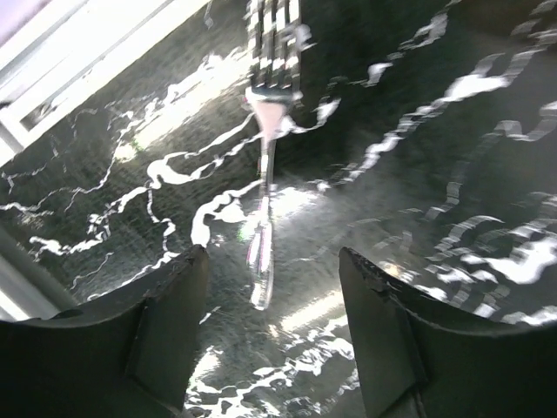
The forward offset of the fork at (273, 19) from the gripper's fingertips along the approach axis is 109 millimetres.
